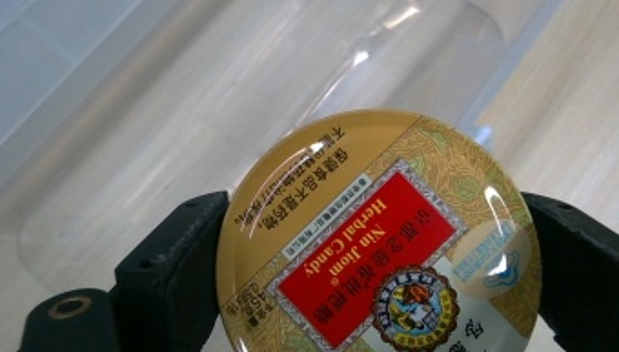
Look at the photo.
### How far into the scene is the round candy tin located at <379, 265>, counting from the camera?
0.077 m.

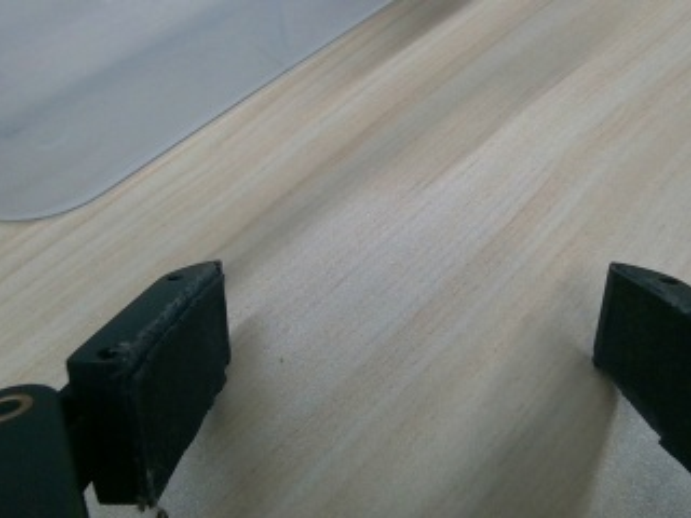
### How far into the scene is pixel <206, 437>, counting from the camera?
0.100 m.

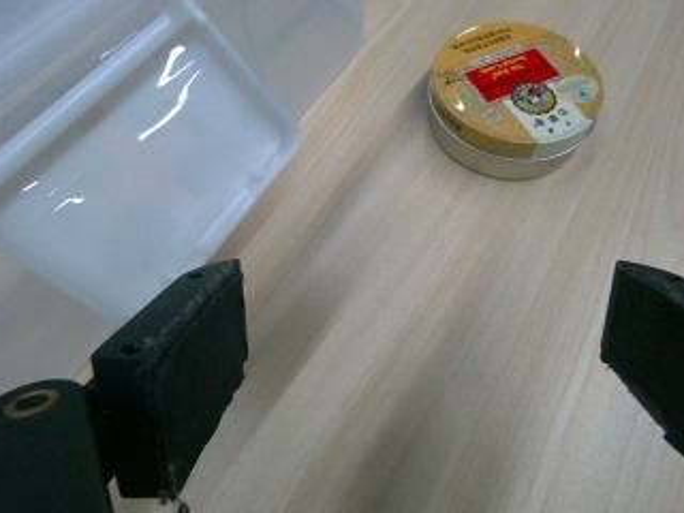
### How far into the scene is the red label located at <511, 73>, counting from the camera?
0.184 m.

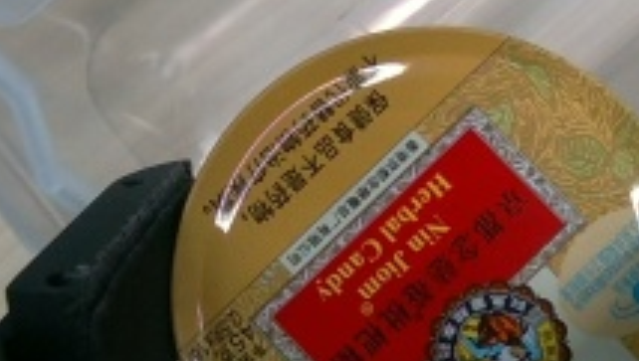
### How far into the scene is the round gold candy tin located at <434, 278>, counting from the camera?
0.078 m.

